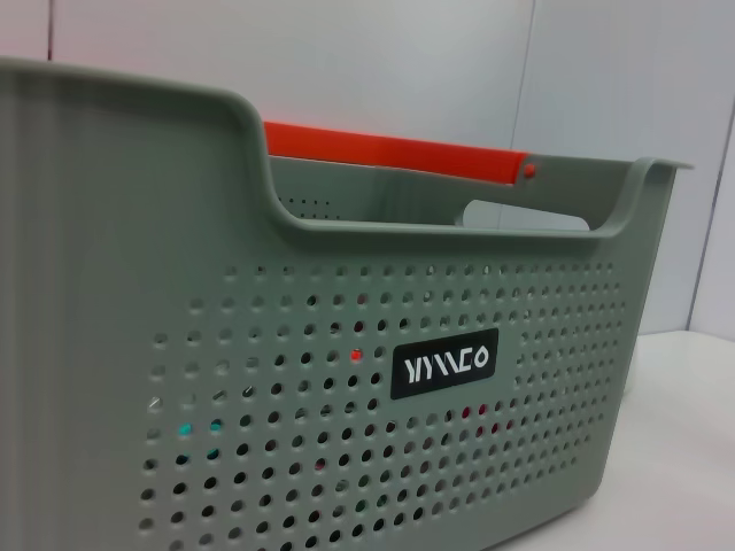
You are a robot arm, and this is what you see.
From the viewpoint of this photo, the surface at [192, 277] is 0.21m away.
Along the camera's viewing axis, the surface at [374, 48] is 0.54m out.
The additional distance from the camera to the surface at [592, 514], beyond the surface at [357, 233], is 0.16m.
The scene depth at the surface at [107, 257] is 0.20m.
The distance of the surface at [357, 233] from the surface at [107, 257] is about 0.08m.
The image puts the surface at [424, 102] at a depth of 0.58m.
